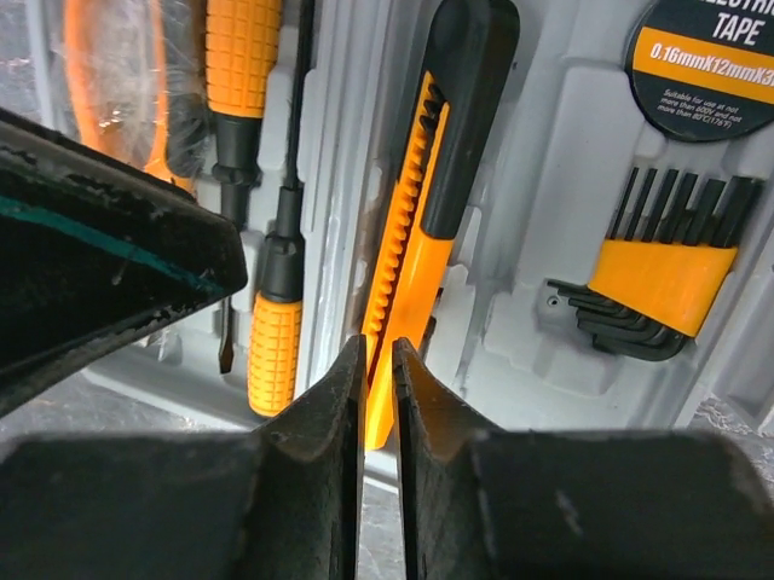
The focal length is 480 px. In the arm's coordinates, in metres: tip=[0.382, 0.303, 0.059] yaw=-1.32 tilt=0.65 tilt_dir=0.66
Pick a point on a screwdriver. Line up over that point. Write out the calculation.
Screwdriver: at (243, 27)
Spot straight below the gripper: (390, 331)
Error right in the picture ≈ -0.047 m
Error up in the picture ≈ 0.097 m
Picture right, in the arm's axes = (cos(yaw), sin(yaw)) = (cos(-1.32), sin(-1.32)) = (0.248, -0.969)
Picture up, in the arm's axes = (-sin(yaw), cos(yaw)) = (0.969, 0.248)
Move = error right · picture right + error up · picture up = -0.047 · (0.248, -0.969) + 0.097 · (0.969, 0.248) = (0.082, 0.070) m
Goal = tip + move = (0.382, 0.303) + (0.082, 0.070) = (0.464, 0.373) m
Distance to move = √(0.082² + 0.070²) = 0.108 m
Lined up already (within 0.02 m)? 0.108 ≥ 0.02, so no
